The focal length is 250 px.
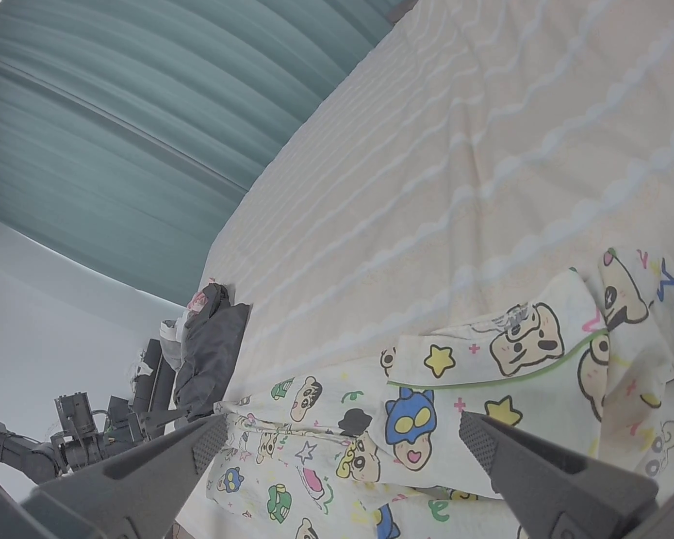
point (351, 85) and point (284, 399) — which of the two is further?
point (351, 85)

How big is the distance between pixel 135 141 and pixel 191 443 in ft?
6.291

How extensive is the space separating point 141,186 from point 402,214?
6.423ft

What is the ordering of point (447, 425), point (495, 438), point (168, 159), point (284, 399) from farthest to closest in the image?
point (168, 159)
point (284, 399)
point (447, 425)
point (495, 438)

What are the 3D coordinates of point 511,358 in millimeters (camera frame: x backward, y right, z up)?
(-122, 102, -50)

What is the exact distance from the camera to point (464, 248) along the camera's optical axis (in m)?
0.200

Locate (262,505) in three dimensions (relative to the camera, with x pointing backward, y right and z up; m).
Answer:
(-0.221, -0.092, -0.283)

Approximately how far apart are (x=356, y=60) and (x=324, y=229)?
127.5 cm

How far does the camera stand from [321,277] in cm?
36.0

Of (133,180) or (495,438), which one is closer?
(495,438)

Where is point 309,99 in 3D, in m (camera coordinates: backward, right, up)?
(-1.269, -0.153, 0.955)

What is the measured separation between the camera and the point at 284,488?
21.8 centimetres

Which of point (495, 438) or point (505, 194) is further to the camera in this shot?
point (505, 194)

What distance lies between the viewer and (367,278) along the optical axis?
284 mm

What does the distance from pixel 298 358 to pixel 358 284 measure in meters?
0.129

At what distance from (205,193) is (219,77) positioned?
770 mm

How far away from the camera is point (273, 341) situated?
0.386m

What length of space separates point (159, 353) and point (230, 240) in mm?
1813

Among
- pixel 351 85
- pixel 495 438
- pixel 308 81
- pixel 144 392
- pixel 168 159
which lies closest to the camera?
pixel 495 438

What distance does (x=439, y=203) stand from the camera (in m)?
0.249

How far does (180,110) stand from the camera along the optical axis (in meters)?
1.190

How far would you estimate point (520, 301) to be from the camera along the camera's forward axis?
0.152 meters

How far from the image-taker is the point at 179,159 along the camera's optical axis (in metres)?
1.402
